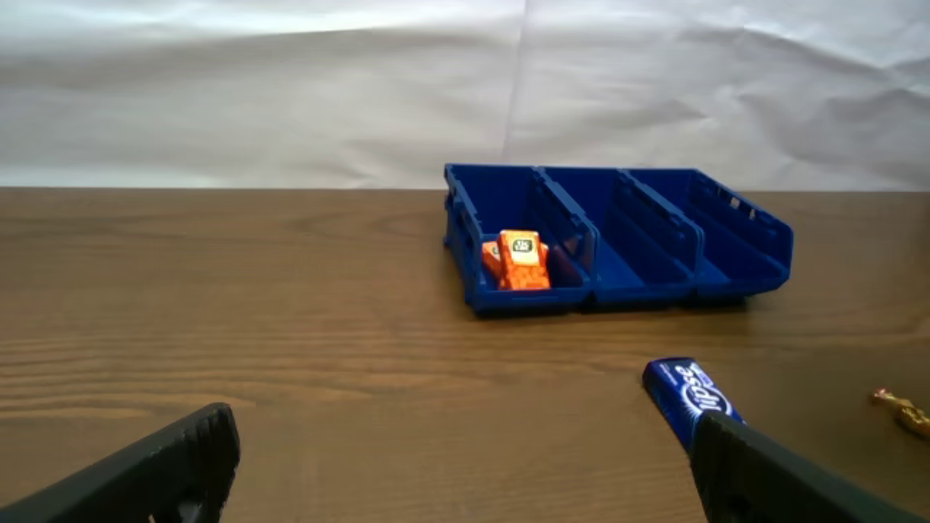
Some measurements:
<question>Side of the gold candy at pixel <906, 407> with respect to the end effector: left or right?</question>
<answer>Right</answer>
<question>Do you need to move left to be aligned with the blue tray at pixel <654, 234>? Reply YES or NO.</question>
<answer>NO</answer>
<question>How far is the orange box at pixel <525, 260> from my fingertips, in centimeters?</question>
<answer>31.9 centimeters</answer>
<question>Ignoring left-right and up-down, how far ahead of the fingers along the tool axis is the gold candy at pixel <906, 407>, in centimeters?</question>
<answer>20.7 centimeters</answer>
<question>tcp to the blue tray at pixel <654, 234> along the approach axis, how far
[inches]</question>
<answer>14.1 inches</answer>
